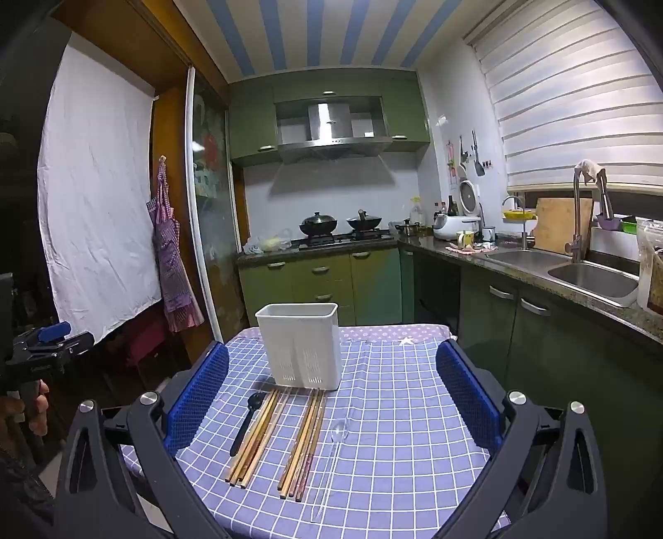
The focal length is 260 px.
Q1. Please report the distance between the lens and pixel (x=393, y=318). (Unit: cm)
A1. 211.0 cm.

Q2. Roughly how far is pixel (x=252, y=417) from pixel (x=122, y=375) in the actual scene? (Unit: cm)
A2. 137.9 cm.

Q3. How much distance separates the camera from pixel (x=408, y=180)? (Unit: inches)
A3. 93.7 in.

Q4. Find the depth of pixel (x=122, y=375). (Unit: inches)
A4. 42.6 in.

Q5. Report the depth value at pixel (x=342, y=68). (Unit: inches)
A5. 68.4 in.

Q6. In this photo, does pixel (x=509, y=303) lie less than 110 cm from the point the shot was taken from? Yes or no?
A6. Yes.

